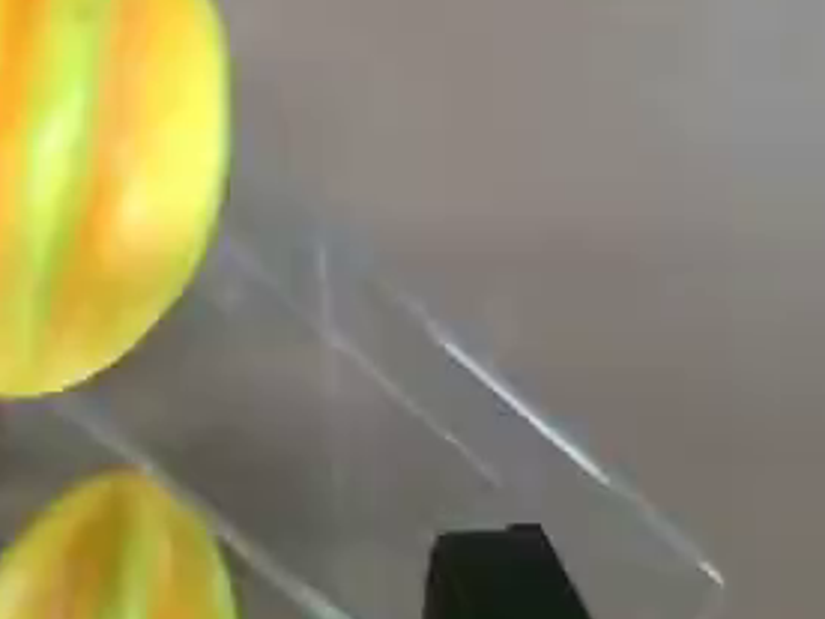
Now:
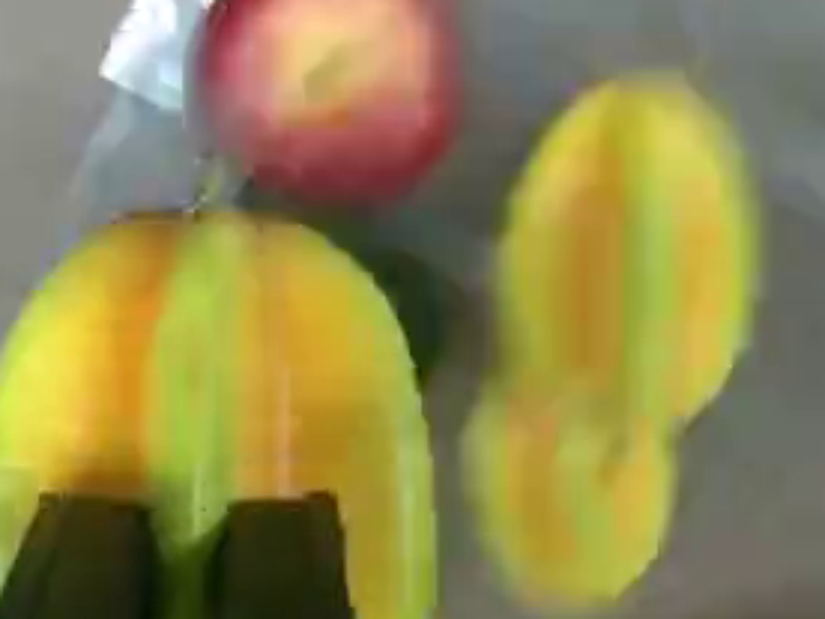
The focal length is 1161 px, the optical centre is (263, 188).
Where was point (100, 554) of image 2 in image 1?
on the gripper
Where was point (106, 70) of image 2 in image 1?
out of view
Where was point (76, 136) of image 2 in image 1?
out of view
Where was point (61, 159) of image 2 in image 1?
out of view
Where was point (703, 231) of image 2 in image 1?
out of view
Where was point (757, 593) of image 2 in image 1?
out of view
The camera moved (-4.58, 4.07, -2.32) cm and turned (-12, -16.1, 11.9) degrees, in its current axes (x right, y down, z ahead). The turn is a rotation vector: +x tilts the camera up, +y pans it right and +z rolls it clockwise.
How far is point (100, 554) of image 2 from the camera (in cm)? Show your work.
Same point in image 1: it moves with the camera, so can't triangulate
Depth ≈ 13.4 cm
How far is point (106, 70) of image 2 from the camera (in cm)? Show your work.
Same point in image 1: out of view, so can't triangulate
Depth ≈ 47.1 cm
